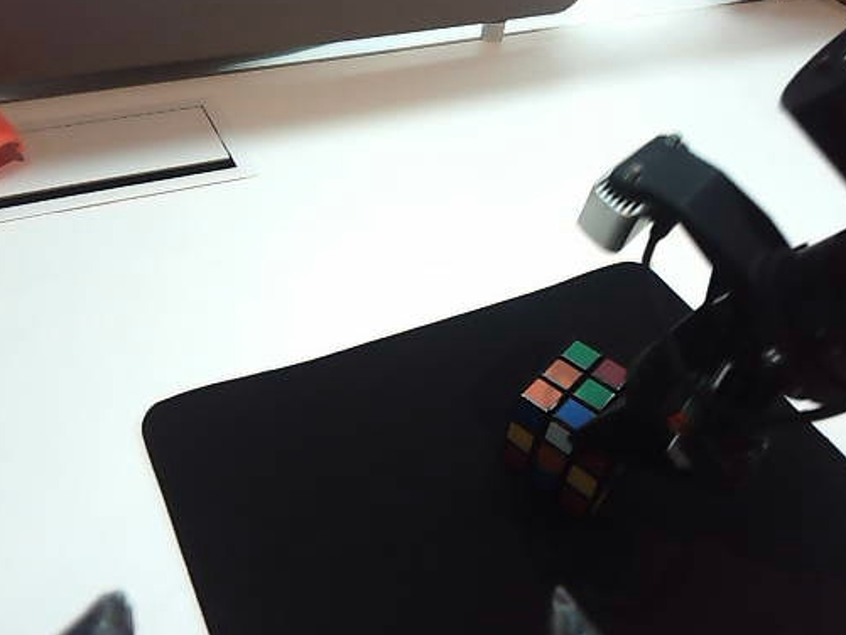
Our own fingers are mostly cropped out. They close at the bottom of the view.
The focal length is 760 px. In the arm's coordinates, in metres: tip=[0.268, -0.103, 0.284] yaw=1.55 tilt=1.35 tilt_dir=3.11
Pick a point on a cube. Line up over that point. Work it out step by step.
Cube: pixel (566, 424)
Spot straight below the gripper: below the image
Gap right in the image: about 0.095 m
Gap up in the image: about 0.202 m
Image right, in the arm's axes = (cos(yaw), sin(yaw)) = (cos(1.55), sin(1.55)) = (0.021, 1.000)
Image up, in the arm's axes = (-sin(yaw), cos(yaw)) = (-1.000, 0.021)
Move = gap right * image right + gap up * image up = 0.095 * (0.021, 1.000) + 0.202 * (-1.000, 0.021) = (-0.200, 0.099) m
Target = tip + move = (0.268, -0.103) + (-0.200, 0.099) = (0.068, -0.004) m
Length of the move = sqrt((-0.200)^2 + 0.099^2) = 0.223 m
Lined up before moving (within 0.02 m)? 0.223 >= 0.02, so no
